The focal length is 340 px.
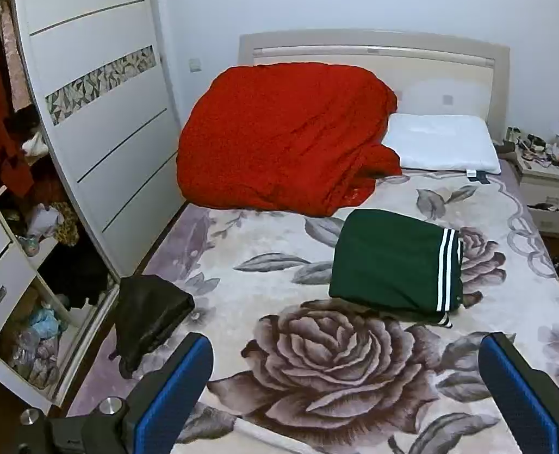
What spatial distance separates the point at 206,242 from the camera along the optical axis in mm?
1079

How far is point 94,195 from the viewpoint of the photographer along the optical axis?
1.381 m

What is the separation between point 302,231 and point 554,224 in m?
1.363

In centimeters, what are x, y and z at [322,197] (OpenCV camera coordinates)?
(13.8, -9.7, 108.1)

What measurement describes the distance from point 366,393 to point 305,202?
0.650 m

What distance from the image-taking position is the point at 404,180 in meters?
1.207

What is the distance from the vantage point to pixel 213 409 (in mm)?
637

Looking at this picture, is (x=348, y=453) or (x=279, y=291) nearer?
(x=348, y=453)

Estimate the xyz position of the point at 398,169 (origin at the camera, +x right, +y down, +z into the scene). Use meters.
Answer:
(0.449, -0.223, 1.212)

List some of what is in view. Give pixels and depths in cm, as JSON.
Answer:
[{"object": "small folded black garment", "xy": [147, 318], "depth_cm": 78.9}, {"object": "white pillow", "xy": [441, 144], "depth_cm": 127.7}, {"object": "floral bed cover", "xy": [341, 413], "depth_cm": 58.4}, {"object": "red quilt", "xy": [286, 136], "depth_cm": 116.0}]

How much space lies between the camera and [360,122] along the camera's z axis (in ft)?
4.020

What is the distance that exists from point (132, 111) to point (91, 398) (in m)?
1.340

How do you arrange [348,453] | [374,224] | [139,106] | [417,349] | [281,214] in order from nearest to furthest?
[348,453] < [417,349] < [374,224] < [281,214] < [139,106]

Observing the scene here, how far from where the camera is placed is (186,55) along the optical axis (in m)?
1.641

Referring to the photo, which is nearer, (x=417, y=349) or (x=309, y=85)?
(x=417, y=349)

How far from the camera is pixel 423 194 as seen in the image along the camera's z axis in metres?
1.130

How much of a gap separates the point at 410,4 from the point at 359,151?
31.74 inches

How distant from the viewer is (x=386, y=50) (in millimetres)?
1330
